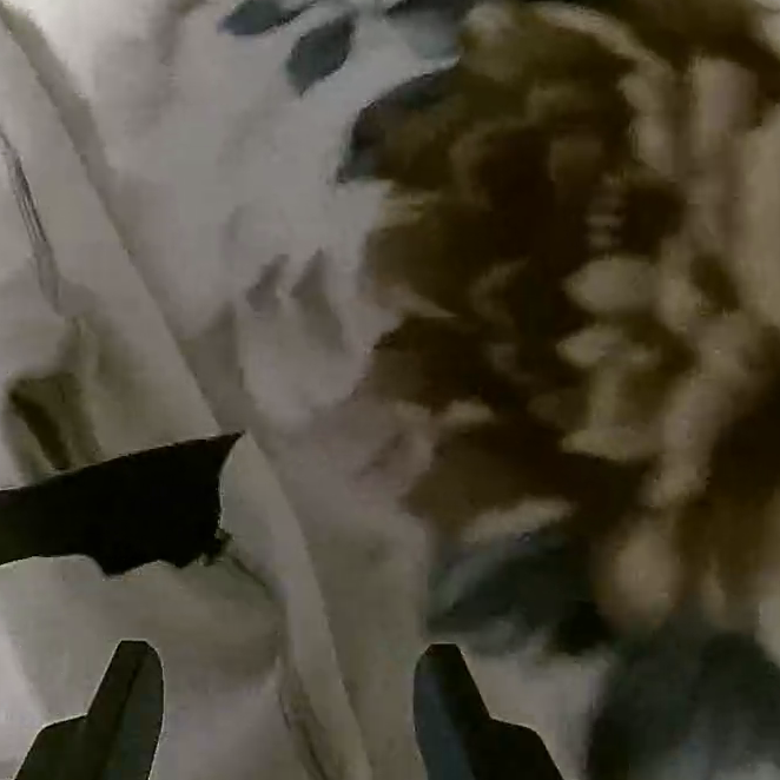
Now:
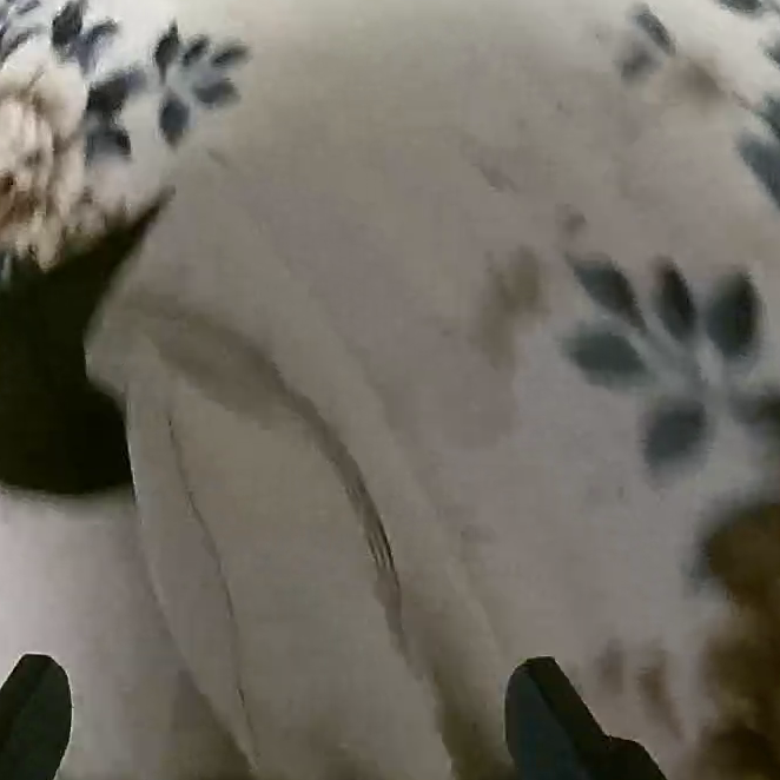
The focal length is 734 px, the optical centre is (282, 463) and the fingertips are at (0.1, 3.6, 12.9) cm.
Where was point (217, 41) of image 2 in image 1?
out of view
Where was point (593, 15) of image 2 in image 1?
out of view
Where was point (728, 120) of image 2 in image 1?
out of view
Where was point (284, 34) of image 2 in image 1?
out of view
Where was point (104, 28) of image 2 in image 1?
out of view
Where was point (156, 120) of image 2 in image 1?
out of view
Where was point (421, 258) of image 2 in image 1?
[114, 2]
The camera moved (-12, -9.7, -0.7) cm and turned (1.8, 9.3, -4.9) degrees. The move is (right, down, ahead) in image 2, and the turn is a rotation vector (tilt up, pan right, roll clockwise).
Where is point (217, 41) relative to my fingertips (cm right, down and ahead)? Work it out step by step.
Same point in image 1: out of view, so can't triangulate
Estimated depth ≈ 24.5 cm
Right of the camera ≈ -2.5 cm
Down from the camera ≈ -16.0 cm
From the fingertips = (right, down, depth) − fingertips = (-2.5, -16.0, 24.5) − (0.1, 3.6, 12.9) = (-2.6, -19.6, 11.6) cm
Is that point where the fingertips would close? no
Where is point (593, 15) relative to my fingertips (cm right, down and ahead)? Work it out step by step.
Same point in image 1: out of view, so can't triangulate
Estimated depth ≈ 20.5 cm
Right of the camera ≈ 10.9 cm
Down from the camera ≈ -15.7 cm
From the fingertips = (right, down, depth) − fingertips = (10.9, -15.7, 20.5) − (0.1, 3.6, 12.9) = (10.8, -19.3, 7.6) cm
Is that point where the fingertips would close? no
